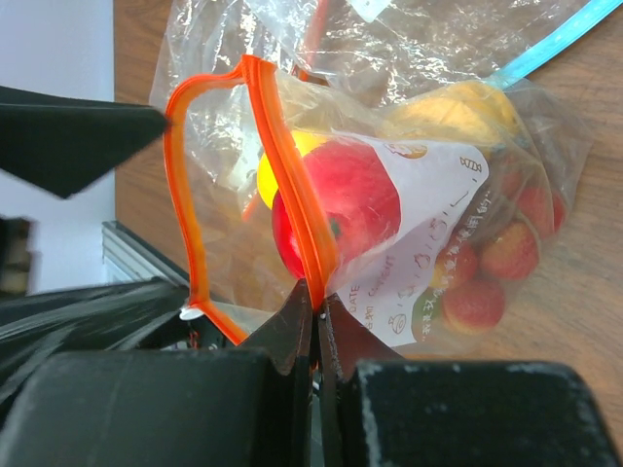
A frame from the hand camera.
Q: please estimate depth for the orange-red zipper at [293, 186]
Measure in millimetres.
A: 115
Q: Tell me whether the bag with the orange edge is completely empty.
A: No
Q: Given the spot at [581, 113] and the spot at [68, 109], return the one farther from the camera.
A: spot at [581, 113]
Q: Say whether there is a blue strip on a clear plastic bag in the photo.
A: Yes
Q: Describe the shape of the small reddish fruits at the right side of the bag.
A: Roundish
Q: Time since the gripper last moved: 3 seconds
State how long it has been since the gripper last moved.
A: 3 seconds
